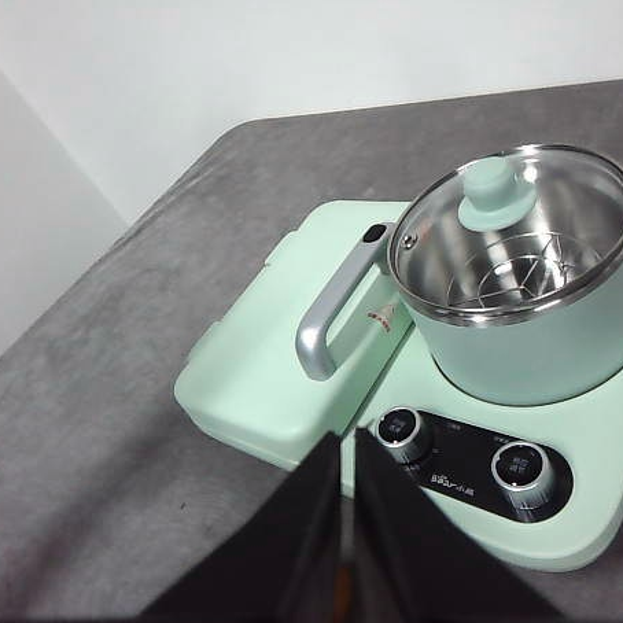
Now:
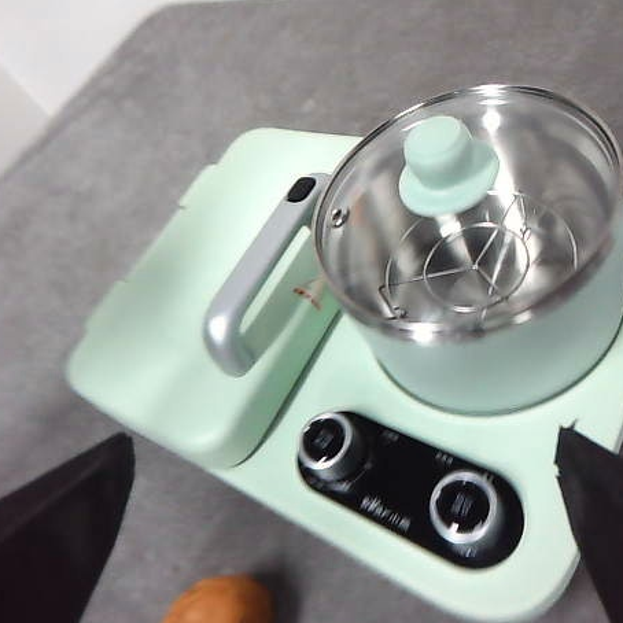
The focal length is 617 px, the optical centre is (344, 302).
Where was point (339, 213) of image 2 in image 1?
[410, 239]
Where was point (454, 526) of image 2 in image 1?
[513, 482]
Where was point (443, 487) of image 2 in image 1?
[502, 452]
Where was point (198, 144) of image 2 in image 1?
[273, 227]
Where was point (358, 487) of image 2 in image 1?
[427, 468]
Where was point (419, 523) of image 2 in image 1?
[482, 490]
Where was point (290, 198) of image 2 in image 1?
[365, 239]
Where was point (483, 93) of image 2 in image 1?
[524, 153]
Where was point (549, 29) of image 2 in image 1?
[575, 124]
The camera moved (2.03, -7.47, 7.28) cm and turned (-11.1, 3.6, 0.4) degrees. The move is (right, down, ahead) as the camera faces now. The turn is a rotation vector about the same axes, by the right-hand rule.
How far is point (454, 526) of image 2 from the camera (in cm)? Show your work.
Match in image 1: (513, 482)
Lens distortion: small
Corrected for the turn = (513, 482) rotated by (11.1, -3.6, -0.4) degrees = (467, 355)
Shift in y = 355 - 526 = -171 px
Pixels from centre = 355 - 302 = 53 px
Depth = (focal length × move down - pixels from centre × move ahead) / shift = (617 × (-7.47) - 53 × 7.28) / (-171) = (-4608.99 - 385.84) / (-171) = -4994.83 / (-171) = 29.2 cm
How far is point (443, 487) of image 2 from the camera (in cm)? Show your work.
Match in image 1: (502, 452)
Lens distortion: small
Corrected for the turn = (502, 452) rotated by (11.1, -3.6, -0.4) degrees = (458, 327)
Shift in y = 327 - 487 = -160 px
Pixels from centre = 327 - 302 = 25 px
Depth = (focal length × move down - pixels from centre × move ahead) / shift = (617 × (-7.47) - 25 × 7.28) / (-160) = (-4608.99 - 182) / (-160) = -4790.99 / (-160) = 29.9 cm
